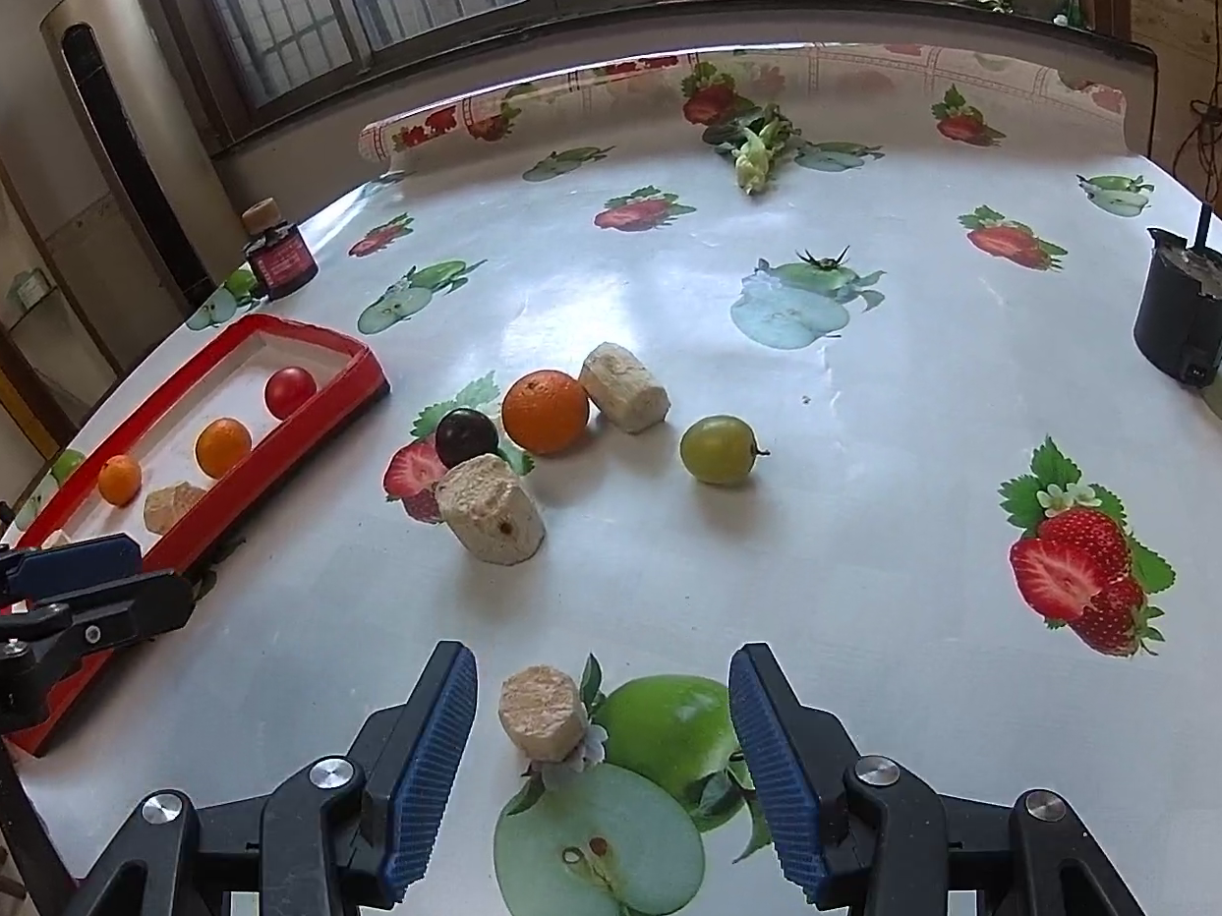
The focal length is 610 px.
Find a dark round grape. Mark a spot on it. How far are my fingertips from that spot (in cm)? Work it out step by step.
Where the fingertips would meet: at (604, 667), depth ≈ 12.9 cm
Dark round grape: at (465, 432), depth ≈ 24.9 cm
Ahead = object depth - fingertip depth = 24.9 - 12.9 = 12.0 cm
Right of the fingertips ≈ -5.7 cm
Down from the fingertips ≈ -6.5 cm
Straight-line distance = sqrt(ahead^2 + right^2 + down^2) = sqrt(12.0^2 + (-5.7)^2 + (-6.5)^2) = 14.8 cm
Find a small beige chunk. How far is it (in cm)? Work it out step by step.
Location: (542, 713)
Edges: (503, 727), (581, 701)
Span in pixels = sqrt((581 - 503)^2 + (727 - 701)^2) = 82 px
Actual span ≈ 2.3 cm
Depth = focal length * actual span / span in pixels = 610 * 2.3 / 82 = 17.1 cm
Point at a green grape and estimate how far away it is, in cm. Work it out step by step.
Location: (722, 450)
Edges: (694, 424), (746, 476)
Span in pixels = sqrt((746 - 694)^2 + (476 - 424)^2) = 74 px
Actual span ≈ 2.7 cm
Depth = focal length * actual span / span in pixels = 610 * 2.7 / 74 = 22.3 cm
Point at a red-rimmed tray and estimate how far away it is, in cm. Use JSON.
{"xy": [225, 374], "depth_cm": 40.4}
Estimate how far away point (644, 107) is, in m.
0.55
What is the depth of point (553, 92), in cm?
52.0
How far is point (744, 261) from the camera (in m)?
0.33
